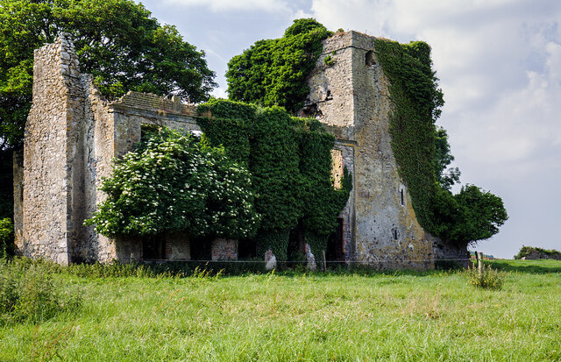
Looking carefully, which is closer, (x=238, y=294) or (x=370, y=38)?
(x=238, y=294)

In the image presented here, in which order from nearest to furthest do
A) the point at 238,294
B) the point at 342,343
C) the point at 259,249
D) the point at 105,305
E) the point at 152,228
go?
the point at 342,343 → the point at 105,305 → the point at 238,294 → the point at 152,228 → the point at 259,249

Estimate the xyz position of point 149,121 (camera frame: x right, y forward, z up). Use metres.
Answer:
(-4.59, 17.70, 2.09)

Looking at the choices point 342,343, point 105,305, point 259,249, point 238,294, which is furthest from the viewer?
point 259,249

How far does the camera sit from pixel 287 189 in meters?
20.8

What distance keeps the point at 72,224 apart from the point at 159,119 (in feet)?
15.6

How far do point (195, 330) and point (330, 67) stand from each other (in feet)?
63.4

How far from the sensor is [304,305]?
989 cm

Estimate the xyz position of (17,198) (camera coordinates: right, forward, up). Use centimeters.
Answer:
(-1142, 2200, -76)

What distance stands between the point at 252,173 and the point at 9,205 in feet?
38.1

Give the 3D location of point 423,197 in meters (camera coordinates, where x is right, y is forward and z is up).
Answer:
(7.40, 26.12, -0.86)

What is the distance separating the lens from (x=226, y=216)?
17547 millimetres

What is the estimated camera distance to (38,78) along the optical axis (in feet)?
64.6

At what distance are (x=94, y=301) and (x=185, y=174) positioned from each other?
7.29 metres

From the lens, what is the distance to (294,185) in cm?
2100

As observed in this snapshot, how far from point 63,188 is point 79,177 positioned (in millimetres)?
654

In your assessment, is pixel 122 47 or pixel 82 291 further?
pixel 122 47

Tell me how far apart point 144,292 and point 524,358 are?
7857 mm

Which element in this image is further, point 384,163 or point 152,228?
point 384,163

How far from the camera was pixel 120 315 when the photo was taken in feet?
28.0

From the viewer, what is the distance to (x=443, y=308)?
32.4 feet

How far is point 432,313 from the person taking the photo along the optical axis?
30.7ft

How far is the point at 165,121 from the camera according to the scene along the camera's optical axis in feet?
59.1
